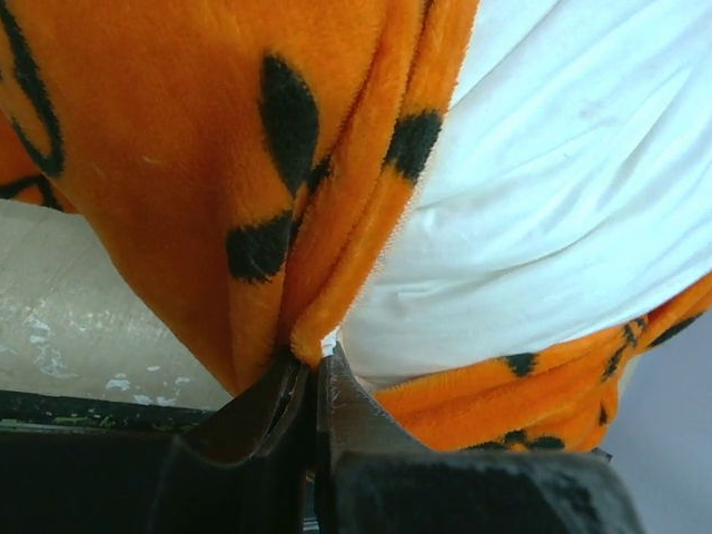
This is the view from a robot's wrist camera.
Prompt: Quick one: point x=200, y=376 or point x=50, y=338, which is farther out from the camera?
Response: point x=200, y=376

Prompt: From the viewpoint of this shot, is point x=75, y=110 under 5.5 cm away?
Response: no

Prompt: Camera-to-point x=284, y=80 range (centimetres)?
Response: 9.3 cm

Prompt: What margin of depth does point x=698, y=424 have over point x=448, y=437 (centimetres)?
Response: 49.8 cm

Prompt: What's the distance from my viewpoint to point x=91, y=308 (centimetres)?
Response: 24.9 cm

